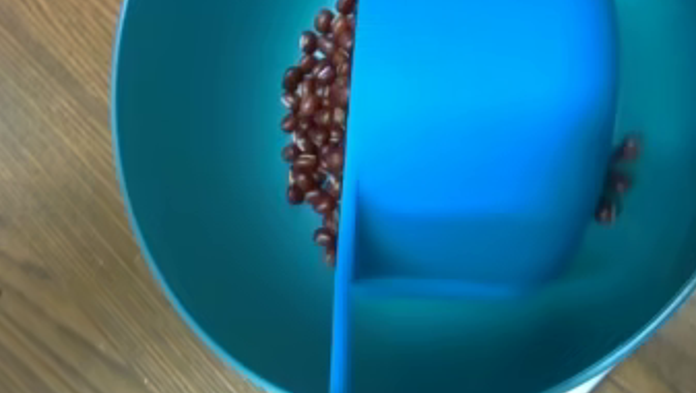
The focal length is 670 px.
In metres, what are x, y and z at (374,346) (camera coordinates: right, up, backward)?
(0.008, -0.044, -0.195)

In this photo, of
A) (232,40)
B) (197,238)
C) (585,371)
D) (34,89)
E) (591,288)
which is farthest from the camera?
(34,89)

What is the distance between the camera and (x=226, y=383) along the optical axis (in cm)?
29.9

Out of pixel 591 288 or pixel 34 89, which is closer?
pixel 591 288

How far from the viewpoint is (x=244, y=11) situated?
0.739ft

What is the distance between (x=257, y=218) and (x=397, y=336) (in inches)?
2.47

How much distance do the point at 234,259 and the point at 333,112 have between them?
0.187ft

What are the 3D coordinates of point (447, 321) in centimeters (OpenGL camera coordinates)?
(3.0, -3.7, -19.7)

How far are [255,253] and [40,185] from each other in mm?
199

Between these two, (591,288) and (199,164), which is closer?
(591,288)

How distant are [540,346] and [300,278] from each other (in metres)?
0.08

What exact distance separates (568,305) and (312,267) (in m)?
0.08

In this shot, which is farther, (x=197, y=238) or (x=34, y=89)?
(x=34, y=89)

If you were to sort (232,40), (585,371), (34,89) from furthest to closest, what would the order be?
1. (34,89)
2. (232,40)
3. (585,371)

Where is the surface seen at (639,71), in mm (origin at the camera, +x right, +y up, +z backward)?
(81, 34, -188)

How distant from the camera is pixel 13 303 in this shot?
14.43 inches

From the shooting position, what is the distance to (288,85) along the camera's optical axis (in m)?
0.23

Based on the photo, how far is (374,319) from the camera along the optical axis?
205 millimetres

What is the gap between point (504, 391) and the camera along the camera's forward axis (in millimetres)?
149

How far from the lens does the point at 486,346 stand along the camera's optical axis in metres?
0.18

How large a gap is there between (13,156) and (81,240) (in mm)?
70

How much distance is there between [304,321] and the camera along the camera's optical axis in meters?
0.20

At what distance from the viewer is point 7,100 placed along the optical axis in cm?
37.5
